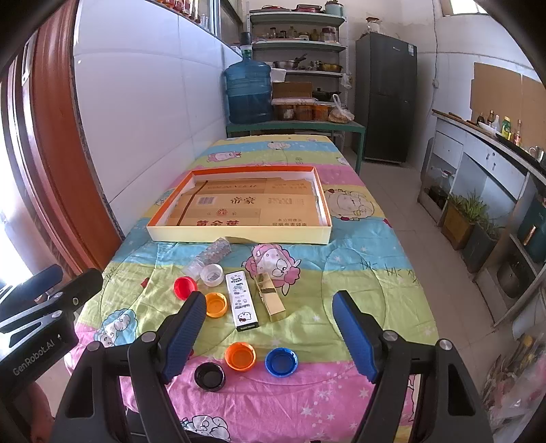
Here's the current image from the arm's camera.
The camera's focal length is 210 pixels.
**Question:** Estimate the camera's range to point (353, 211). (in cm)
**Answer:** 37.5 cm

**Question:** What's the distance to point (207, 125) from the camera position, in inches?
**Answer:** 30.4 in

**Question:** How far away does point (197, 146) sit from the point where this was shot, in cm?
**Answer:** 69.5 cm

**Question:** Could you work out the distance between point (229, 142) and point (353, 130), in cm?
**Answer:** 72.0 cm

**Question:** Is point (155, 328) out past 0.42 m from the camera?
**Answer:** no

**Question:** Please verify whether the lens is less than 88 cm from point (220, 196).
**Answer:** yes

